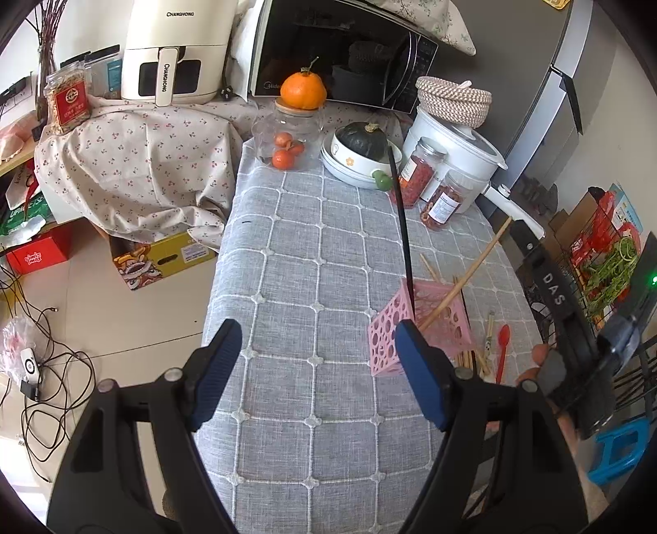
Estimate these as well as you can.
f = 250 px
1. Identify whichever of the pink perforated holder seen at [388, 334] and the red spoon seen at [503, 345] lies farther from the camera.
The red spoon.
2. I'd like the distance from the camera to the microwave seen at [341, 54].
0.398 m.
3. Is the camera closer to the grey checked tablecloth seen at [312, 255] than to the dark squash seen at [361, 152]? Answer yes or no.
Yes.
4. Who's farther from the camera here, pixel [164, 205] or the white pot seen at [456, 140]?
Pixel [164, 205].
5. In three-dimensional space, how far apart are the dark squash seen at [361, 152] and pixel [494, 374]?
0.449 m.
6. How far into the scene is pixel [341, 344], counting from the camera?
0.282 m.
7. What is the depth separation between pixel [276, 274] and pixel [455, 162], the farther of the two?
0.093 m.
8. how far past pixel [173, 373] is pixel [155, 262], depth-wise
0.459 m.
